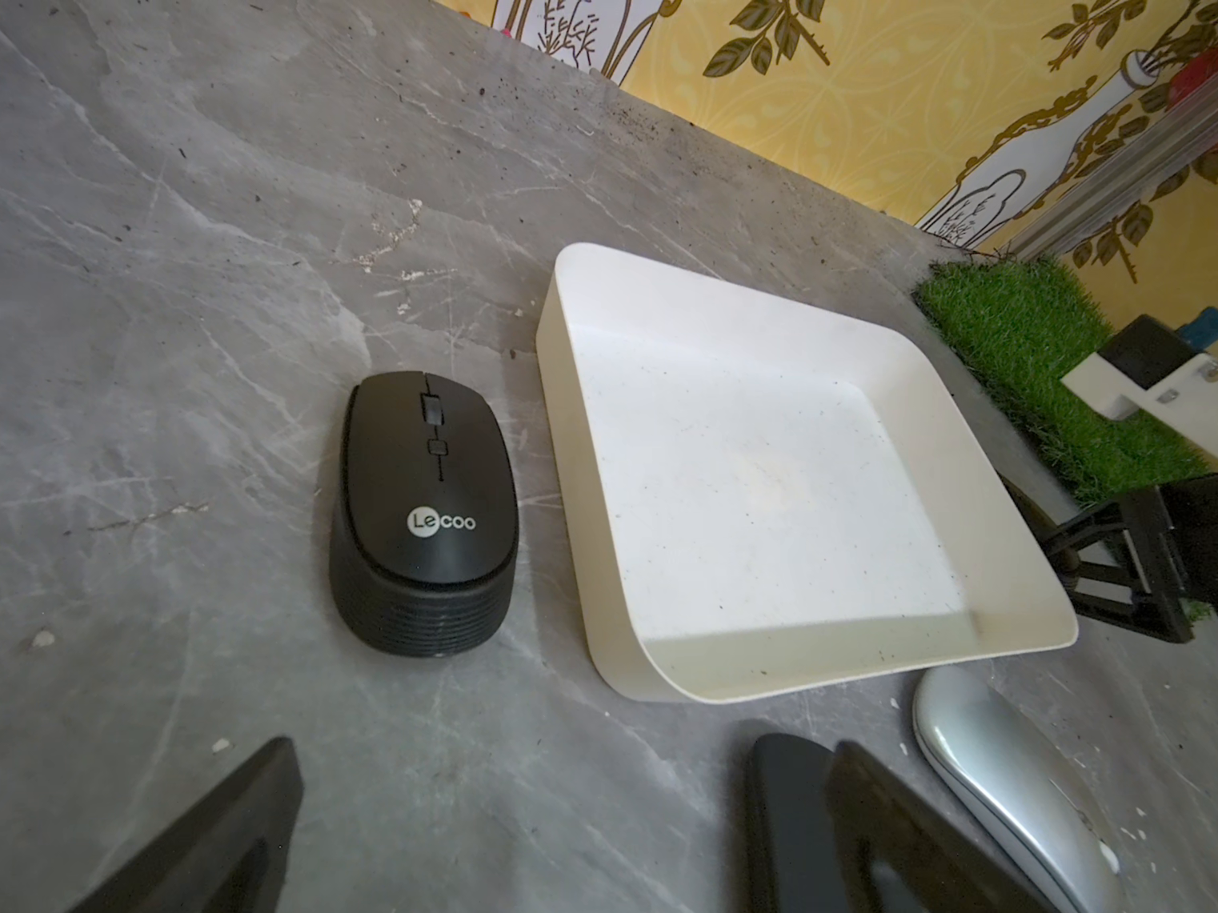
**If the left and right halves of the photo were swapped, would the black mouse end up in the left half?**
No

**If the image were mistakenly rotated a full 360 degrees, which side of centre would the black mouse land on, right or left?**
Left

